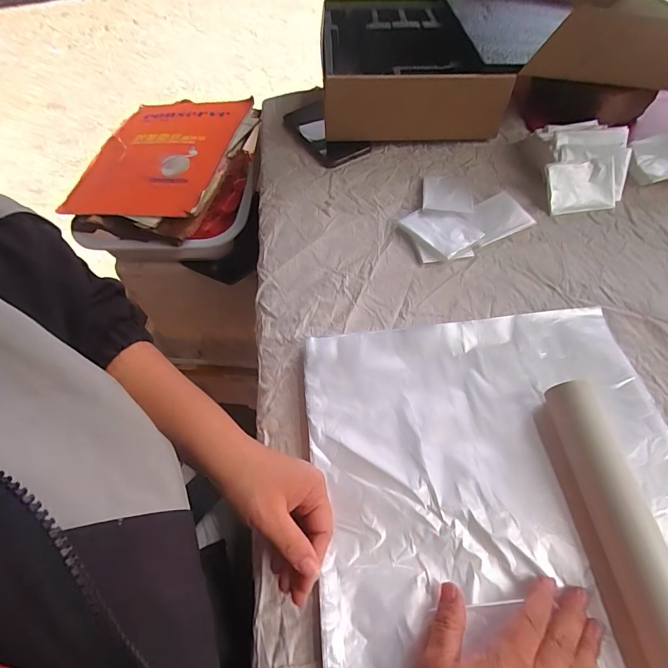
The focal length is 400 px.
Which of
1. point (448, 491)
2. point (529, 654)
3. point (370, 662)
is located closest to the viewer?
point (529, 654)

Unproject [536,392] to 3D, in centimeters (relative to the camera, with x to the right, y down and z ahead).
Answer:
(19.1, 5.5, 37.3)

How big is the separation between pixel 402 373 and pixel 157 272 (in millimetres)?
520

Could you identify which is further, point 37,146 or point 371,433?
point 37,146

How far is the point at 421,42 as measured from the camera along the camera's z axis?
68.6 cm

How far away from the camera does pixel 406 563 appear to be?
0.304m

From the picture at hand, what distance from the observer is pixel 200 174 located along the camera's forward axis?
0.617 metres

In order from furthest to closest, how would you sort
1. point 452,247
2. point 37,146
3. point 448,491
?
point 37,146, point 452,247, point 448,491

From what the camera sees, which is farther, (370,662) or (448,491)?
(448,491)

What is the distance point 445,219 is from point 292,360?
0.259 m

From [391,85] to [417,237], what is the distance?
21.9 cm

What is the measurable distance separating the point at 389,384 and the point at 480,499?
0.124m

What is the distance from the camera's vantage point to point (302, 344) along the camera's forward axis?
424 mm

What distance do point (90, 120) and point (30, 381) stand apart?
192.4cm

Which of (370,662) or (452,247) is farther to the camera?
(452,247)

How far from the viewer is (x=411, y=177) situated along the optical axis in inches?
21.73

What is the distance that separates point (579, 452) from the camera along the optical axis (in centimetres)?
32.9

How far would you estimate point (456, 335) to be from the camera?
1.306 ft

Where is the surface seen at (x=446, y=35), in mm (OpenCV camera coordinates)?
(190, -505, 670)

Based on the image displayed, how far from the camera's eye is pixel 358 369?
1.275 ft

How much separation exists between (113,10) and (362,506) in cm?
279.6

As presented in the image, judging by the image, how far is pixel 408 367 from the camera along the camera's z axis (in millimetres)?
391

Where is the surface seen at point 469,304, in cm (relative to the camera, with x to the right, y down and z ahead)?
(15.0, -3.3, 43.8)
